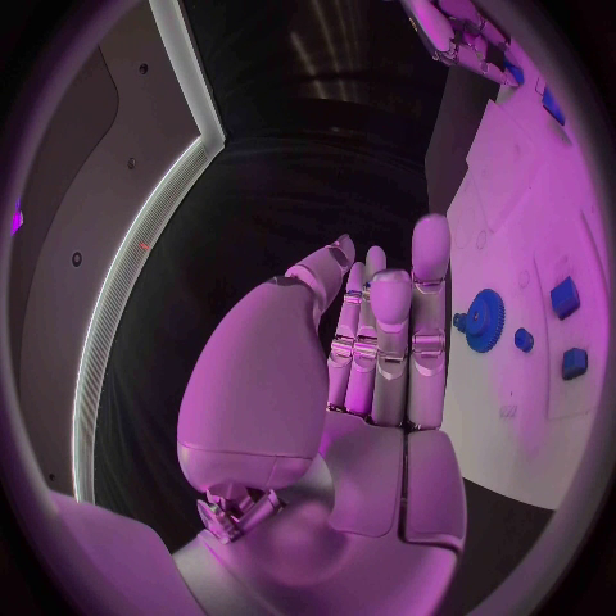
Operator: Compute the norm of the vector from the spot at pixel (249, 244) to the spot at pixel (157, 249). (Unit: cm) A rough figure will do. Spell it out.
Robot: Ninety-nine centimetres.
Operator: what is distance between the spot at pixel (217, 175) and the spot at pixel (221, 179)
(Unit: cm) A rough figure will do. Spell it out.
Robot: Twelve centimetres.
Operator: Estimate how far from the lens the spot at pixel (217, 175) is. (Unit: cm) A rough figure will do. Spell it out.
Robot: One hundred twenty-two centimetres.
Operator: Say the depth of the spot at pixel (415, 167). (Unit: cm) A rough figure will do. Spell it out.
Robot: Eighty-one centimetres.
Operator: Say how far the spot at pixel (276, 222) is from the spot at pixel (213, 270). (Unit: cm) A rough figure will do. Spell it out.
Robot: Thirty-nine centimetres.
